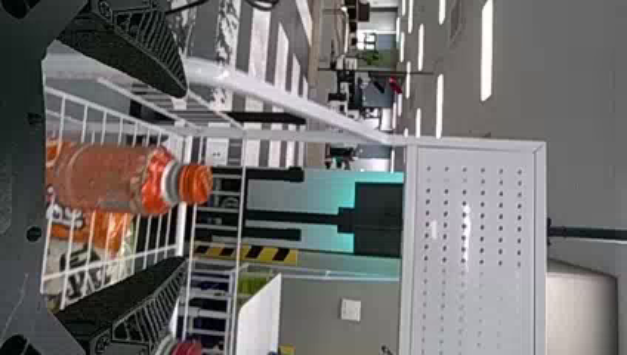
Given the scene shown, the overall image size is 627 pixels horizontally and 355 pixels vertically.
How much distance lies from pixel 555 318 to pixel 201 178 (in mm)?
2371

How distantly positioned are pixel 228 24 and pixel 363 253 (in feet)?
7.67

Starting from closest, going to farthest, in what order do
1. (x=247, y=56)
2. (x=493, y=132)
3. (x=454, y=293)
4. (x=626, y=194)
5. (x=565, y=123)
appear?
1. (x=454, y=293)
2. (x=626, y=194)
3. (x=565, y=123)
4. (x=247, y=56)
5. (x=493, y=132)

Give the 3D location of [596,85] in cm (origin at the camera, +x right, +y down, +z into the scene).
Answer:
(202.0, -65.1, 226.4)

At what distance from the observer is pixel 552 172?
8.522 feet

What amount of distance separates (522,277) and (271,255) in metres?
1.84

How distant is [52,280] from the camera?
44.2 cm

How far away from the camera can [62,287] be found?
440 millimetres

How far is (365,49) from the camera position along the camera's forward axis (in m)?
8.05

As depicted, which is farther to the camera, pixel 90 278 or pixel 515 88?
pixel 515 88

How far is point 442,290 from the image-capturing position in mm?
442

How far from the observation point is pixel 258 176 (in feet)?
5.61

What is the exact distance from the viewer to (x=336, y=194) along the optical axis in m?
2.17

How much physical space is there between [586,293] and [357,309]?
135.0 centimetres

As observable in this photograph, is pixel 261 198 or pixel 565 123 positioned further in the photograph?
pixel 565 123

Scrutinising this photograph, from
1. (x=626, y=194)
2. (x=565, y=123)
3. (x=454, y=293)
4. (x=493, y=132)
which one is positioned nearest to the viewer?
(x=454, y=293)

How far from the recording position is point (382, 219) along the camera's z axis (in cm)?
135.3

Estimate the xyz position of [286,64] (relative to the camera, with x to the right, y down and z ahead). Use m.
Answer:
(-0.415, -1.687, 4.822)

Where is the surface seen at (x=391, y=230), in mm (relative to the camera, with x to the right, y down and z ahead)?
(325, 226, 1344)

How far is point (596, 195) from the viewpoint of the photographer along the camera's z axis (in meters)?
2.13

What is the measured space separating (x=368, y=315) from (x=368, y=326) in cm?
6.4

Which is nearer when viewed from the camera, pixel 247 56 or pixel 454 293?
pixel 454 293

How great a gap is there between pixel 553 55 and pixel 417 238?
10.614ft
